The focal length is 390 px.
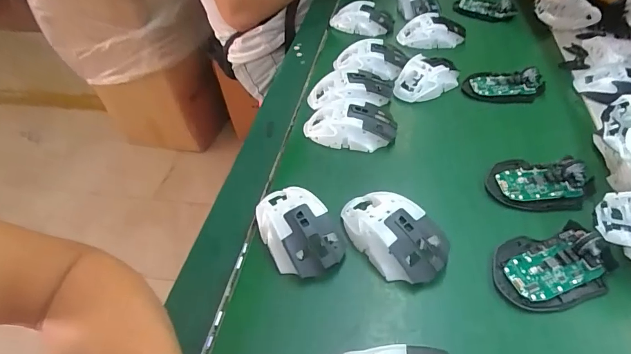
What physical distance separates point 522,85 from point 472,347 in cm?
39.4

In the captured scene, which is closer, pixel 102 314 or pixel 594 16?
pixel 102 314

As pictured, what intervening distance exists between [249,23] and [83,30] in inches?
31.77

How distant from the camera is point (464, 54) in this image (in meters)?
0.649

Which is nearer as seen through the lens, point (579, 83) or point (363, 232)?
point (363, 232)

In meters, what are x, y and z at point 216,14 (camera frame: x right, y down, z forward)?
(-0.207, -0.347, 0.862)

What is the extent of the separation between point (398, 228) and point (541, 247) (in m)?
0.140

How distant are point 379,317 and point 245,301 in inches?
4.79

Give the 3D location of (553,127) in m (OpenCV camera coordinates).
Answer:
(0.328, -0.068, 0.509)

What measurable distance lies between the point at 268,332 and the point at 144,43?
1.173m

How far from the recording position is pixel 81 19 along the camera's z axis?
1.271m

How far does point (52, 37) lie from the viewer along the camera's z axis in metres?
1.336

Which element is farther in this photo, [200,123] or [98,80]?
[200,123]

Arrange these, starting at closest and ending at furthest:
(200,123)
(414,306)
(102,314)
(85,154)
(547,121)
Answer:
(102,314) < (414,306) < (547,121) < (200,123) < (85,154)

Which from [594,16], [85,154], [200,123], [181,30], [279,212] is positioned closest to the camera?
[279,212]

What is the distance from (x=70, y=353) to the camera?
1.000ft

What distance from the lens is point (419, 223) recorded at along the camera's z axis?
36.3 centimetres

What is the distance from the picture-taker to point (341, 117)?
487 mm

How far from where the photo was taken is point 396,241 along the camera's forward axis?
1.159 ft

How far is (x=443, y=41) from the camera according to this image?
0.645 m

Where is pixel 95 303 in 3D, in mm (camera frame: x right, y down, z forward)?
(-162, 94, 313)

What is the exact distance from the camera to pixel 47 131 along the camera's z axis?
6.245 feet

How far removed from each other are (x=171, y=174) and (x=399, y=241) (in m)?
1.458
